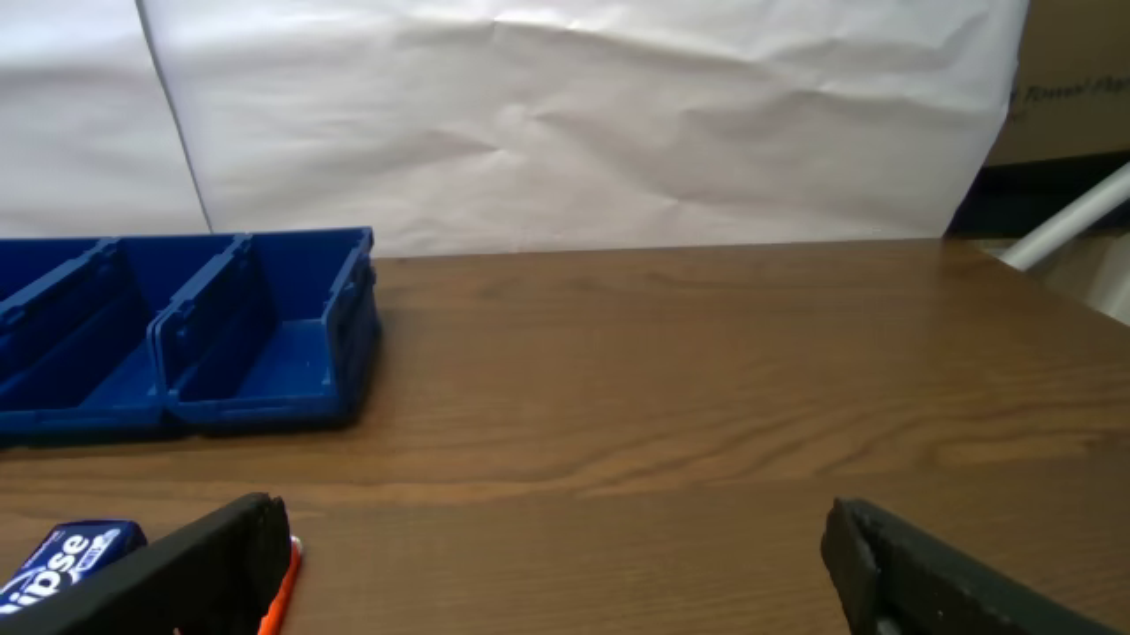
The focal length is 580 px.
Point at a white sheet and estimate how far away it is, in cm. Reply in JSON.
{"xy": [472, 124], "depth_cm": 53.0}
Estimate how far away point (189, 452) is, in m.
0.350
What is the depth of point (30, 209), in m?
0.535
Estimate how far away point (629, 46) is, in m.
0.512
